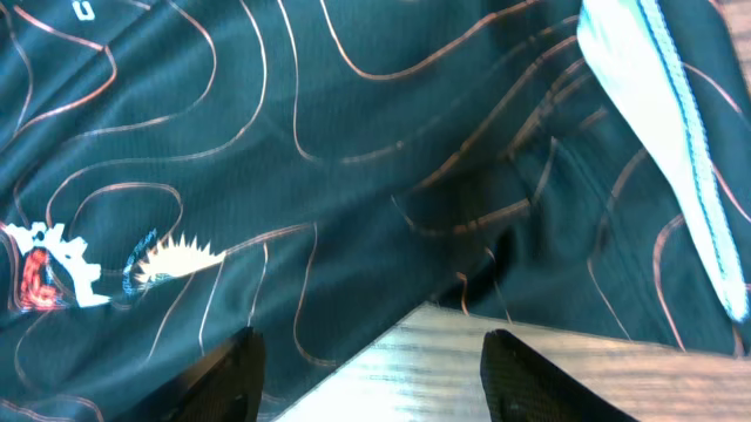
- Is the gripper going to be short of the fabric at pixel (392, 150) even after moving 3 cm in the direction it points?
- yep
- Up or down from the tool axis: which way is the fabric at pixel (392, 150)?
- up
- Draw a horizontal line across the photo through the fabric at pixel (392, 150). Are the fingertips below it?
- yep
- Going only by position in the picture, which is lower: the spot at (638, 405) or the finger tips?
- the spot at (638, 405)
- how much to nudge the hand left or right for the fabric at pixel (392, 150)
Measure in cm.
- right by 0.7 cm
